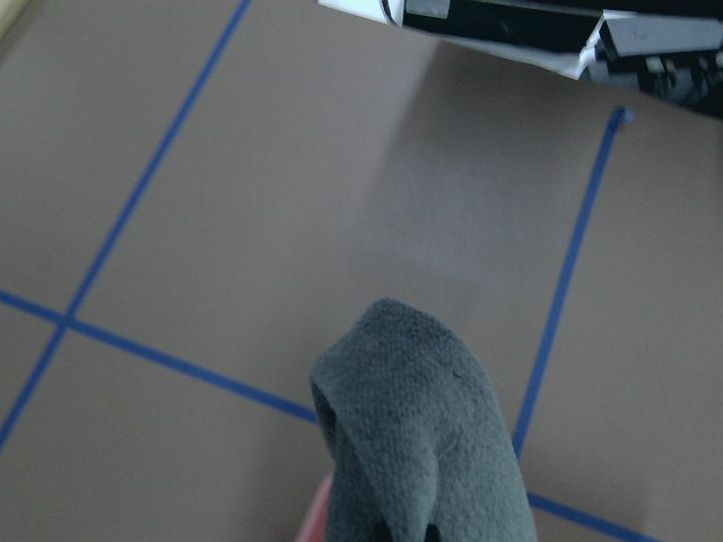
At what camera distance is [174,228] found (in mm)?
486

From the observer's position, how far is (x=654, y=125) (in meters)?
0.505

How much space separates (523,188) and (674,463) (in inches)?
10.42

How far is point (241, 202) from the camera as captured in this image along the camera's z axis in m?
0.492

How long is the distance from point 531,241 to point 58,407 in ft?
1.437

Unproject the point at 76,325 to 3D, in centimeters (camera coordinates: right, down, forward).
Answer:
(-25.4, 5.0, 46.3)

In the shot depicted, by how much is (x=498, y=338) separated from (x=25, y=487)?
0.413 m

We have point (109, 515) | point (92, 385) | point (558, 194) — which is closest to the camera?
point (109, 515)

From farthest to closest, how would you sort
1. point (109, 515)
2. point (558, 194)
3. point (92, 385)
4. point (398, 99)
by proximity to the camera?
point (398, 99)
point (558, 194)
point (92, 385)
point (109, 515)

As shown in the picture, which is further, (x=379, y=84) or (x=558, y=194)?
(x=379, y=84)

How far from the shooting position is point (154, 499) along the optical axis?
422mm

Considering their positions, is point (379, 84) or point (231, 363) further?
point (379, 84)

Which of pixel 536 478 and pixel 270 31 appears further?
pixel 270 31

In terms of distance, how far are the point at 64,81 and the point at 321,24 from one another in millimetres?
269

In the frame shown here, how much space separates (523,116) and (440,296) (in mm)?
200

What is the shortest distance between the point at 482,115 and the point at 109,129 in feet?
1.211

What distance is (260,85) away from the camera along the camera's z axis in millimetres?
527

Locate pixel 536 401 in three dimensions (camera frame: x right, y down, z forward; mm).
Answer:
(145, 111, 438)

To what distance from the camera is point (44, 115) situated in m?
0.522

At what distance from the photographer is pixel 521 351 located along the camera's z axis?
1.474 feet

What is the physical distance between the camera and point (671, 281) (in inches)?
18.24

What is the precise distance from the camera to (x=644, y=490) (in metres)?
0.418

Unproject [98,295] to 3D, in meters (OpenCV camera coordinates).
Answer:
(-0.238, 0.023, 0.470)
